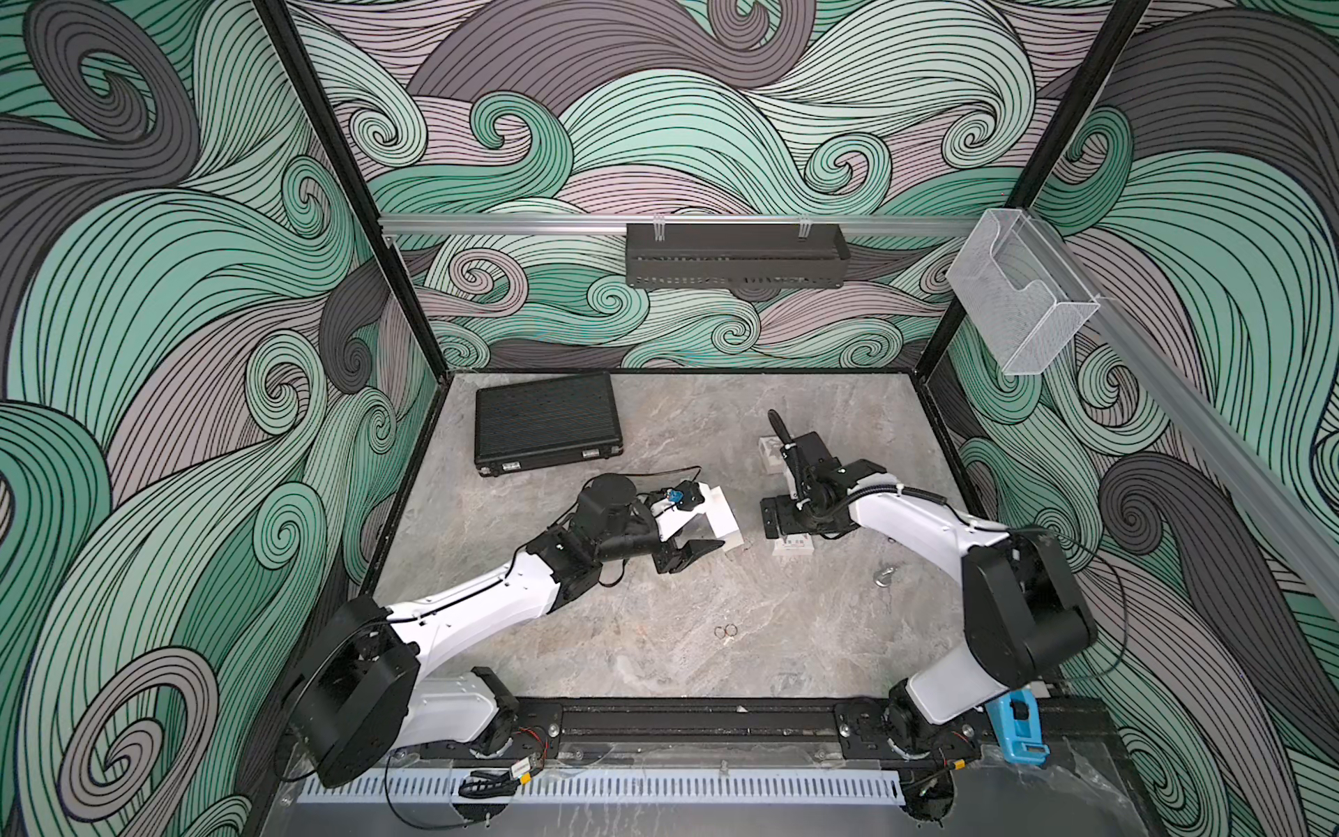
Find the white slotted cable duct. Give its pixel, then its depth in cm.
(385, 786), 69.5 cm
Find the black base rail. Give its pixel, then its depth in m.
(670, 727), 0.763 m
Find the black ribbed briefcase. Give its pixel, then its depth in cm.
(533, 424), 104.8 cm
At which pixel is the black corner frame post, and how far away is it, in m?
(398, 272), 1.043 m
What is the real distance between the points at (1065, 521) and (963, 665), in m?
0.48
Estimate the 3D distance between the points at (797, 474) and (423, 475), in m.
0.76
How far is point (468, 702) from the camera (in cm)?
59.2
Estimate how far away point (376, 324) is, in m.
1.01
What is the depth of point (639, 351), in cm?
123.6
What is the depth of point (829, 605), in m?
0.88
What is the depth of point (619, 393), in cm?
119.1
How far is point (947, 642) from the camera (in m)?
0.83
